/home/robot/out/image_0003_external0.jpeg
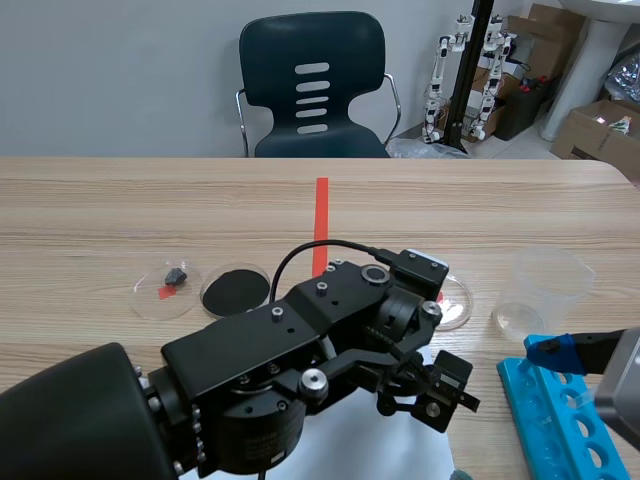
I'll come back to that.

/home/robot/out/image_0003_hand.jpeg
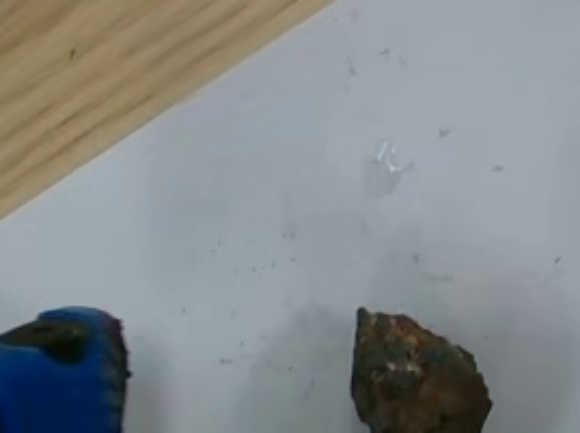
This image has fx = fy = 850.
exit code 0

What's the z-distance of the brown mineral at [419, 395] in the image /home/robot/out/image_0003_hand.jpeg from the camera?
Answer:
About 11.1 cm.
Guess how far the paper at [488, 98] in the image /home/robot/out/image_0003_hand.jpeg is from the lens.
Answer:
The paper at [488, 98] in the image /home/robot/out/image_0003_hand.jpeg sits about 12.7 cm away.
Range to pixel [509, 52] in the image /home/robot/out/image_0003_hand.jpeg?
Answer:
Looks like 12.6 cm.
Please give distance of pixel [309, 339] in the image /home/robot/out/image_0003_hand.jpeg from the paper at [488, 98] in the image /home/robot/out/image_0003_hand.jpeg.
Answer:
Around 4.5 cm, point to point.
